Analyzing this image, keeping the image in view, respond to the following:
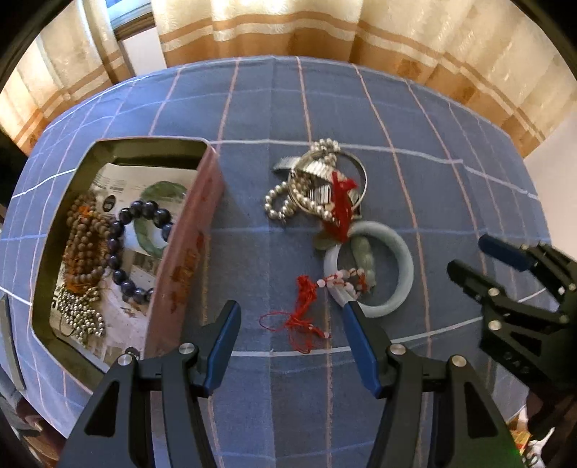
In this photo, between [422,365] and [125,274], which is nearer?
[422,365]

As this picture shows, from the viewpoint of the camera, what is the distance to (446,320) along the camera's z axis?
156mm

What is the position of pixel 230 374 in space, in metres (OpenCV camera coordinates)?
(-0.043, 0.090, 0.135)

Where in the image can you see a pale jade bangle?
[404,273]

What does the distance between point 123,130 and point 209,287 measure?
23.9cm

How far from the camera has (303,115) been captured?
0.209m

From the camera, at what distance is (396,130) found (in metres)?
0.215

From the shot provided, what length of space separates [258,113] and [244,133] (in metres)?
0.034

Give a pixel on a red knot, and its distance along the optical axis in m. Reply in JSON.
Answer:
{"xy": [342, 207], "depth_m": 0.149}

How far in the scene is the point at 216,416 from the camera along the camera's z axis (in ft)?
0.403

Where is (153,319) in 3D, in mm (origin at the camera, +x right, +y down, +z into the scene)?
(-77, 40, 103)

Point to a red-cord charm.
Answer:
[306, 293]

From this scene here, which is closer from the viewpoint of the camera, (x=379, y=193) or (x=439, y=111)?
(x=379, y=193)

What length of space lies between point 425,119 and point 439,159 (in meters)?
0.078

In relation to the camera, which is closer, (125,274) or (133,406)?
(133,406)

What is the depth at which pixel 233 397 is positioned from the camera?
0.129 m

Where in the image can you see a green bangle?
(158, 244)

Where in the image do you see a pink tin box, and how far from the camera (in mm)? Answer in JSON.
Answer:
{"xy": [183, 252], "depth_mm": 129}

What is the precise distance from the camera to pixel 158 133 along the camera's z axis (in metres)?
0.193

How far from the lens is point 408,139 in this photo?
213mm

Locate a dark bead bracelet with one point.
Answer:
(144, 212)

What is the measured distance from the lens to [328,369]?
141mm

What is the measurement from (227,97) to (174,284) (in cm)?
22.1
